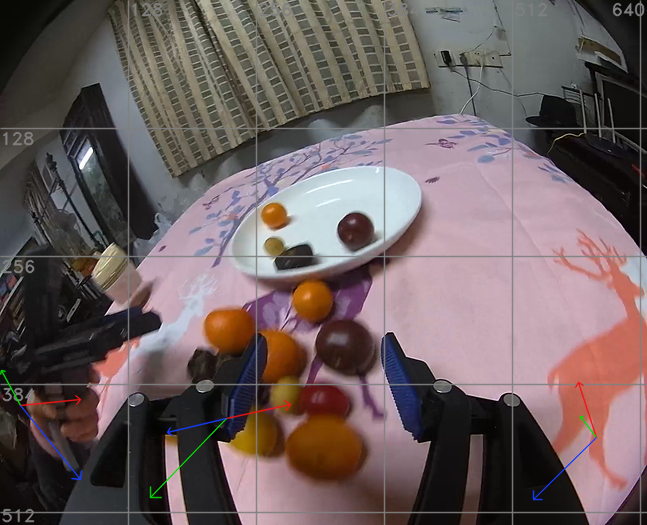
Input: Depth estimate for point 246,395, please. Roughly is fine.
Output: It's 8 centimetres away.
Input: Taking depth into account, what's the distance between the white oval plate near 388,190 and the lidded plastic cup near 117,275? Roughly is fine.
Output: The distance is about 47 centimetres.
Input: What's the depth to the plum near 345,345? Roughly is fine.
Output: 16 centimetres, roughly.
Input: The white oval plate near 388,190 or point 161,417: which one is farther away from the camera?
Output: The white oval plate near 388,190 is deeper.
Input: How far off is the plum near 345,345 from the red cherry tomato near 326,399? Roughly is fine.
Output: ~4 centimetres
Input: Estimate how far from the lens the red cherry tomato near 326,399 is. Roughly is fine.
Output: The depth is 14 centimetres.
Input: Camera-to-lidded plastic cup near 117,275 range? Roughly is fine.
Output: Depth: 33 centimetres.
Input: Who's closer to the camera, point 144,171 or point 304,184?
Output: Point 304,184 is closer to the camera.
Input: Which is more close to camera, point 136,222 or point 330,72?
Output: Point 330,72 is in front.
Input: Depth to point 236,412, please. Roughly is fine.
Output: Close to 7 centimetres.
